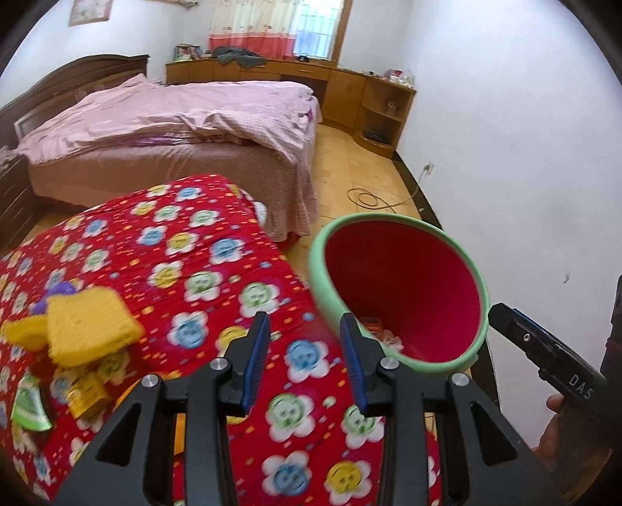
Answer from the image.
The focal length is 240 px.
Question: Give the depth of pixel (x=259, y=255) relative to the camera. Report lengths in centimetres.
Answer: Roughly 25.9 cm from the viewpoint.

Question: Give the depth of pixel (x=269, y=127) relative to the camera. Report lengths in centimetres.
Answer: Roughly 68.9 cm from the viewpoint.

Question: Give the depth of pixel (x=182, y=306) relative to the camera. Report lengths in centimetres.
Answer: Roughly 20.0 cm from the viewpoint.

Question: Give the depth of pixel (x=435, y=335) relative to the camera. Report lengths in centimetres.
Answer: Roughly 33.7 cm from the viewpoint.

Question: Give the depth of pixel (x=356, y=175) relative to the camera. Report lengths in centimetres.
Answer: Roughly 177.9 cm from the viewpoint.

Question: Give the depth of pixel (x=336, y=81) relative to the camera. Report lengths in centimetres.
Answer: Roughly 226.5 cm from the viewpoint.

